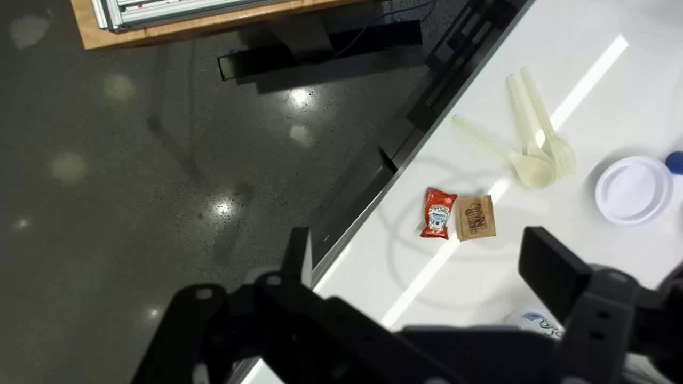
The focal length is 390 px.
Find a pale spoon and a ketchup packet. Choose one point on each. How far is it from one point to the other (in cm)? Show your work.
Pale spoon: at (533, 171), depth ≈ 49.5 cm
Ketchup packet: at (439, 213), depth ≈ 51.1 cm
Gap in the image plane ≈ 12.8 cm
Depth gap = 51.1 − 49.5 = 1.6 cm
Straight-line distance = √(gap in the image plane² + depth gap²) = √(12.8² + 1.6²) = 12.9 cm
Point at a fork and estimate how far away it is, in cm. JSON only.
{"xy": [561, 154], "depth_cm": 48.8}
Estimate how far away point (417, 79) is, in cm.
130.1
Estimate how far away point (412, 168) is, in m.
0.51
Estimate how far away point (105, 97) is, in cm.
134.9
